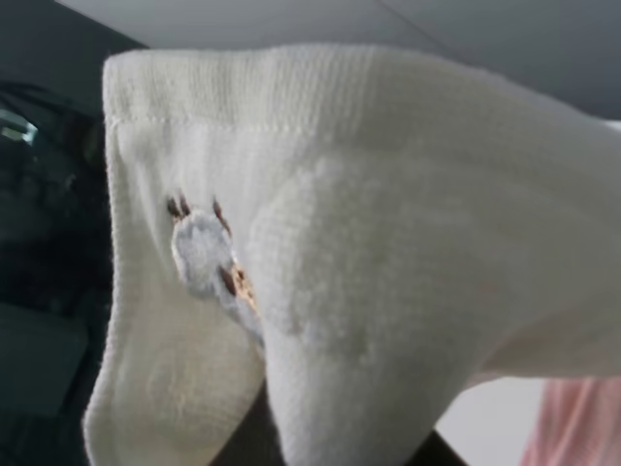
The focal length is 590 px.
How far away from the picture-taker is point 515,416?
281 mm

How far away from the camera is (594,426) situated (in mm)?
246

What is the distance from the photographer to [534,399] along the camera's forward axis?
0.902 feet

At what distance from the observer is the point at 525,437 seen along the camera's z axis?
0.894 ft

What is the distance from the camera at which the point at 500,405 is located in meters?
0.290
